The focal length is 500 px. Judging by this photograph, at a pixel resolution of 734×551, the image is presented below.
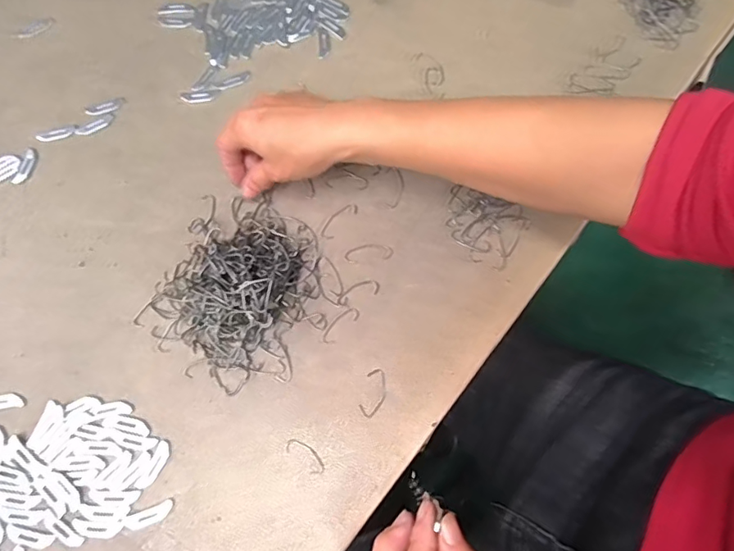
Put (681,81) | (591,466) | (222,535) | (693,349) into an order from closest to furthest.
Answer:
(222,535) → (591,466) → (681,81) → (693,349)

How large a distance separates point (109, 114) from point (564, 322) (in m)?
1.008

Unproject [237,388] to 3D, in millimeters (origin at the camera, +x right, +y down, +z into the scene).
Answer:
(-100, 87, 386)

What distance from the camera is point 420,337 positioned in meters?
0.393

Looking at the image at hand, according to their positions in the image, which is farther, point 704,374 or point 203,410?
point 704,374

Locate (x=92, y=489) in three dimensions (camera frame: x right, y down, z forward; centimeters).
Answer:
(-20.1, 15.7, 36.7)

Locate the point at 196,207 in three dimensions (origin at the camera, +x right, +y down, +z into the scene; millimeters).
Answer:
(-148, -59, 433)

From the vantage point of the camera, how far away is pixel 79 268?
41.9 cm

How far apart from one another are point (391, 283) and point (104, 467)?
0.844ft

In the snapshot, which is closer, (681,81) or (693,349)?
(681,81)

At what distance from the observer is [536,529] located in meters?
0.389

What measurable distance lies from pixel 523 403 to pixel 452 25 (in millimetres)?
364

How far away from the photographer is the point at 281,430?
37.7cm

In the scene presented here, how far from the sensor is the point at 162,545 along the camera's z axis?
35.6 cm

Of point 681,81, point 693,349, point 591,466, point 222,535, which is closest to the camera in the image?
point 222,535

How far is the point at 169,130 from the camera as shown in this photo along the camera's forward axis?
457 mm

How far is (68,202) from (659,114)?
45.2 centimetres

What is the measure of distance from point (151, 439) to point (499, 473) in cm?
29.7

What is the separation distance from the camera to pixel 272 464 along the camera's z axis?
369mm

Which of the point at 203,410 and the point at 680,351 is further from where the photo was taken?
the point at 680,351

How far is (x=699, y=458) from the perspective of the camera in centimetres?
33.6

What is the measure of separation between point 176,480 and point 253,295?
0.481ft

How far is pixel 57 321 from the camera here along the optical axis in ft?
1.329
